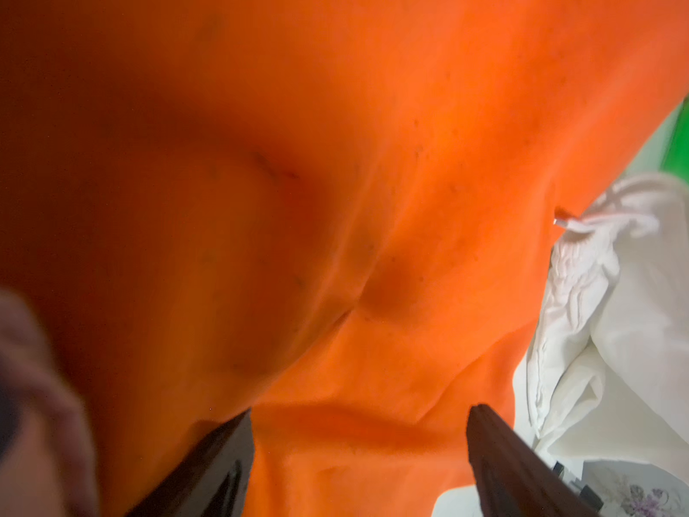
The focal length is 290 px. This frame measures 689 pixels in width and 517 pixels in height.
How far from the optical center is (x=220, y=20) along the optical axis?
0.062m

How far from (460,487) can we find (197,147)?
250 mm

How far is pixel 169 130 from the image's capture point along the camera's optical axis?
65mm

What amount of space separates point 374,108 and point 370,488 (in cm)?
16.0

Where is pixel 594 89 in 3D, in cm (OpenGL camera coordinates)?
(8.8, 5.6, -9.5)

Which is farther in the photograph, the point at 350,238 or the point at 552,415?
the point at 552,415

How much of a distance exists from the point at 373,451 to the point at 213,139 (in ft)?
0.441

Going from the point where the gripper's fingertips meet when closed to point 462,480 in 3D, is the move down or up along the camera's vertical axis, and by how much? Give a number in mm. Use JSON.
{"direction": "down", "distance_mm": 96}

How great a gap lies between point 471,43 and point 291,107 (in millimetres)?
52

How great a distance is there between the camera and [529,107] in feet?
0.300

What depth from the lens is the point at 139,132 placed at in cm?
6.3

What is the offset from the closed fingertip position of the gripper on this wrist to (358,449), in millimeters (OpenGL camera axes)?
(0, -30, -34)

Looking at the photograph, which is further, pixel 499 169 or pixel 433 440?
pixel 433 440

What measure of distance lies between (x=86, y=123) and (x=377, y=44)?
6.4cm

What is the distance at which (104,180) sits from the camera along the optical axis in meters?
0.062

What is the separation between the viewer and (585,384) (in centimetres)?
29.9

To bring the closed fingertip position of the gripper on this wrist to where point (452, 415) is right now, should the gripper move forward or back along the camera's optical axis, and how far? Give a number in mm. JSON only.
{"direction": "forward", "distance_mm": 72}

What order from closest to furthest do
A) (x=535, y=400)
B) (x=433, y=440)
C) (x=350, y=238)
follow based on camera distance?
(x=350, y=238), (x=433, y=440), (x=535, y=400)

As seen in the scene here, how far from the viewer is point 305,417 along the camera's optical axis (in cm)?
11.3

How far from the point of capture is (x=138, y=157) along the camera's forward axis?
2.51 inches

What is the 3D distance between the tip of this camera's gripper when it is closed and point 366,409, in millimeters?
35

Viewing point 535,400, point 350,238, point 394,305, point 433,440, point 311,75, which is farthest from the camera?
point 535,400

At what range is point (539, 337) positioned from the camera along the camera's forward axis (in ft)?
0.800

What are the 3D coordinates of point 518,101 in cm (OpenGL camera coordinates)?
(5.7, 4.8, -9.0)

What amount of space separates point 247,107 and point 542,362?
1.005 ft

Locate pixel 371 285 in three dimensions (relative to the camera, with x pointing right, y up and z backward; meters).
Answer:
(0.011, -0.010, -0.112)

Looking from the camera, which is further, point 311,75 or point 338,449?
point 338,449
